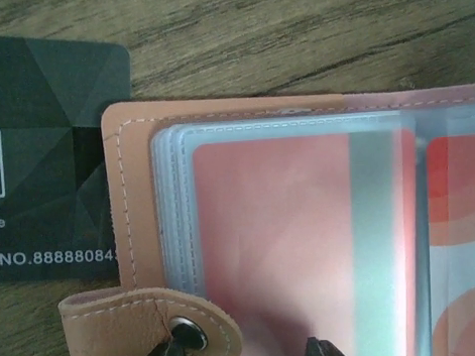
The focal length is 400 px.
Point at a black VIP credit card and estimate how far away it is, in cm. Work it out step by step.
Position in the image: (13, 195)
Edges: (23, 38), (23, 279)
Size in pixels = 279 - 38 = 241 px
Physical size ≈ 5.3 cm
Depth = focal length × physical size / size in pixels = 400 × 5.3 / 241 = 8.8 cm
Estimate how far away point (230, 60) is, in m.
0.09
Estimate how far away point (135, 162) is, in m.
0.09
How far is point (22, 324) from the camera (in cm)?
9.3
